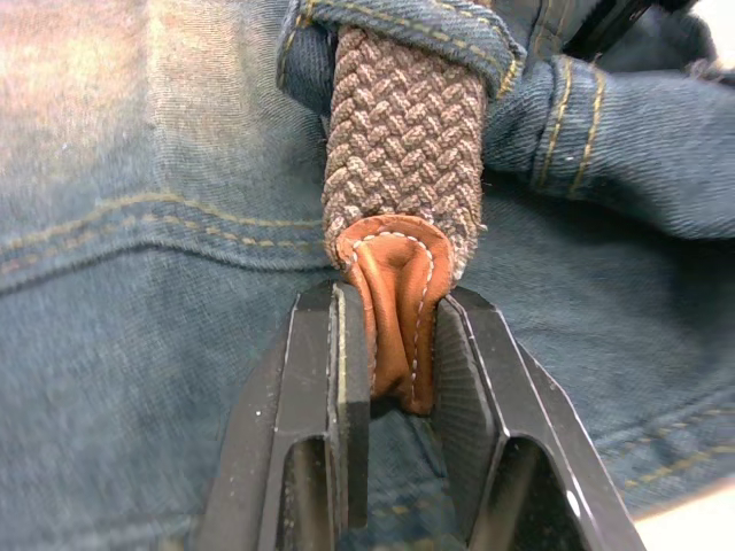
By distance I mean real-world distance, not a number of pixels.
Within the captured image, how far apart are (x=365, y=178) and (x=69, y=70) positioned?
103mm

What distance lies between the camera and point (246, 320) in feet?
0.306

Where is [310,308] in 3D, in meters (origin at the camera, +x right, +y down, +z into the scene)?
(-0.011, 0.006, 0.088)

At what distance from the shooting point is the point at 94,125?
0.394 feet

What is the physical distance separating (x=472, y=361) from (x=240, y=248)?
0.058m

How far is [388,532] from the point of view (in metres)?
0.074

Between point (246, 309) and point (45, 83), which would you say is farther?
point (45, 83)

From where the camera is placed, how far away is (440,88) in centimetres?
8.9

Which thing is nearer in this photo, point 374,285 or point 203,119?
point 374,285

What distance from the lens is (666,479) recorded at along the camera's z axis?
3.44 inches

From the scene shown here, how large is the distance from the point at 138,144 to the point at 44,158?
0.88 inches

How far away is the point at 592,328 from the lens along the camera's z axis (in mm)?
101

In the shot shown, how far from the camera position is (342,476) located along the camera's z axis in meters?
0.069

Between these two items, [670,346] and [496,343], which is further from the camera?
[670,346]

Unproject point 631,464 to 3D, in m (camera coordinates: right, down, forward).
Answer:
(0.051, 0.036, 0.085)

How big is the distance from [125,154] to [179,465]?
0.260ft

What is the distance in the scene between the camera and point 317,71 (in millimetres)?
92

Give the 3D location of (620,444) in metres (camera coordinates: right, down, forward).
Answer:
(0.049, 0.033, 0.086)

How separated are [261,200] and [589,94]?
0.078 metres

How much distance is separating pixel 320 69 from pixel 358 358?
0.191 feet

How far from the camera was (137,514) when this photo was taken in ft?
0.240
